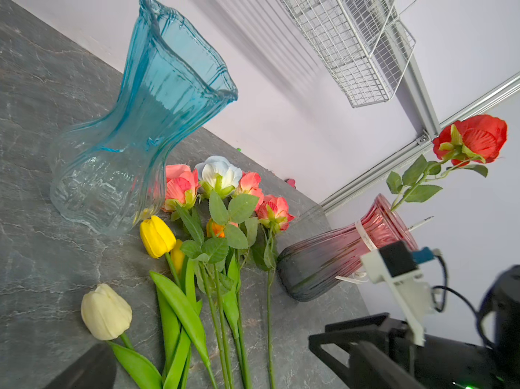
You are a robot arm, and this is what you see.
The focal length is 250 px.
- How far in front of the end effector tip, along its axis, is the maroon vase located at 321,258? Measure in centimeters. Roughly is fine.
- About 30 centimeters.
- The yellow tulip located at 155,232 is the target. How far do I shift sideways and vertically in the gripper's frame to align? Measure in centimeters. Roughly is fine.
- Left by 8 centimeters / down by 5 centimeters.
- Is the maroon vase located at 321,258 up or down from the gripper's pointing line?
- Down.
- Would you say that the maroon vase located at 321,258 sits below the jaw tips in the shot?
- No.
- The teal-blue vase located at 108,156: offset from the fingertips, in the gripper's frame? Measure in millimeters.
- Left by 102 millimeters / up by 36 millimeters / forward by 147 millimeters.
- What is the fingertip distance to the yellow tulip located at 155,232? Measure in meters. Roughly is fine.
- About 0.20 meters.
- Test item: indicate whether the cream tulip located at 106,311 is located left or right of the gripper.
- Left.
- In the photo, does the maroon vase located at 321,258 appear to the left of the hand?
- No.
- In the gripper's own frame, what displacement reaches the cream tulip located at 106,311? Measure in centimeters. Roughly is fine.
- Left by 10 centimeters / down by 7 centimeters / forward by 9 centimeters.
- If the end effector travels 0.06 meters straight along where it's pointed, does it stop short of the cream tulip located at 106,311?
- Yes.
